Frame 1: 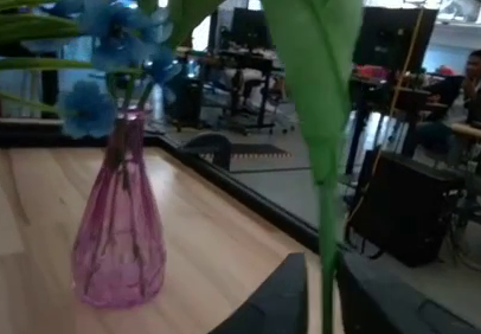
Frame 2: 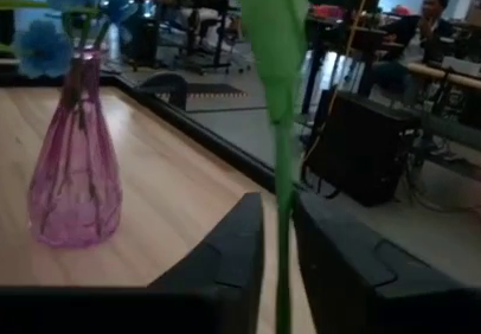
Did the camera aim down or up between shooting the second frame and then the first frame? up
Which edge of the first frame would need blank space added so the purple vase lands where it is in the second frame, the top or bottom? bottom
